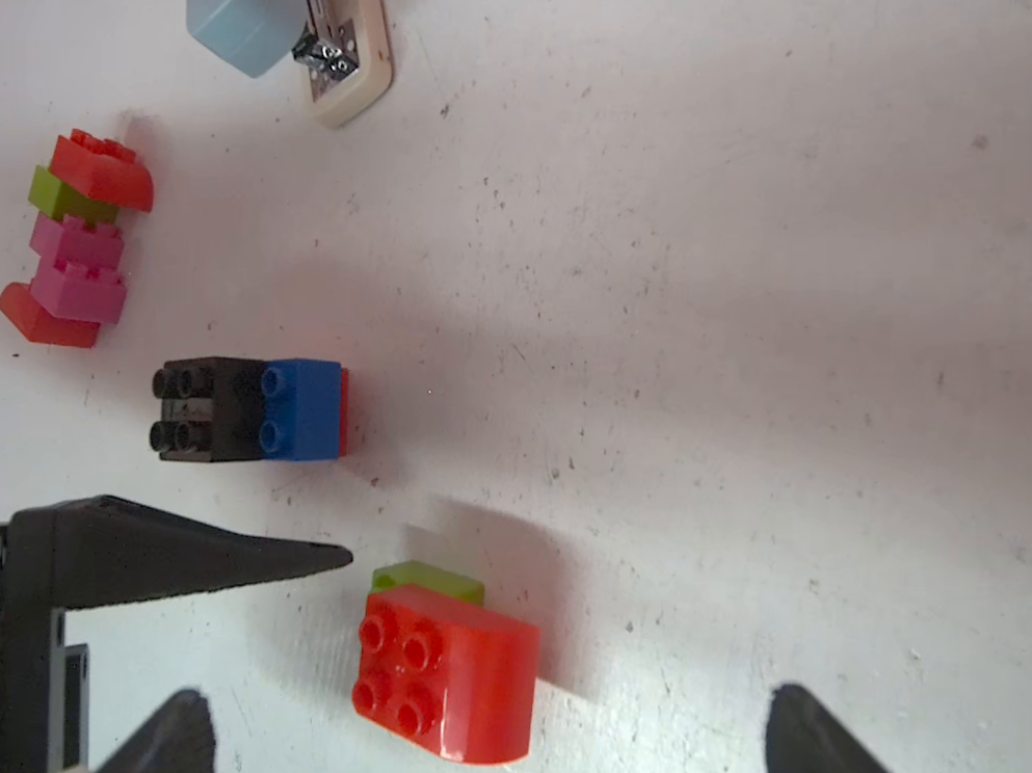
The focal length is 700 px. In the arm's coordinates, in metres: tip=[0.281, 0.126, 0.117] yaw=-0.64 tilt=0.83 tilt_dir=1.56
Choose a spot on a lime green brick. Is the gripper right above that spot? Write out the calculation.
Lime green brick: at (413, 574)
Going straight down, the gripper lands at: (725, 600)
Error right in the picture ≈ -0.101 m
Error up in the picture ≈ -0.002 m
Picture right, in the arm's axes = (cos(yaw), sin(yaw)) = (cos(-0.64), sin(-0.64)) = (0.802, -0.597)
Picture up, in the arm's axes = (-sin(yaw), cos(yaw)) = (0.597, 0.802)
Move = error right · picture right + error up · picture up = -0.101 · (0.802, -0.597) + (-0.002) · (0.597, 0.802) = (-0.082, 0.059) m
New position = tip + move = (0.281, 0.126) + (-0.082, 0.059) = (0.199, 0.185) m
Distance to move = √((-0.082)² + 0.059²) = 0.101 m
Lined up (within 0.02 m)? 0.101 ≥ 0.02, so no
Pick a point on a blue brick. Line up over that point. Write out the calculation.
Blue brick: at (301, 383)
Going straight down, the gripper lands at: (725, 600)
Error right in the picture ≈ -0.127 m
Error up in the picture ≈ 0.056 m
Picture right, in the arm's axes = (cos(yaw), sin(yaw)) = (cos(-0.64), sin(-0.64)) = (0.802, -0.597)
Picture up, in the arm's axes = (-sin(yaw), cos(yaw)) = (0.597, 0.802)
Move = error right · picture right + error up · picture up = -0.127 · (0.802, -0.597) + 0.056 · (0.597, 0.802) = (-0.068, 0.121) m
New position = tip + move = (0.281, 0.126) + (-0.068, 0.121) = (0.213, 0.247) m
Distance to move = √((-0.068)² + 0.121²) = 0.139 m
Already lined up (within 0.02 m)? 0.139 ≥ 0.02, so no
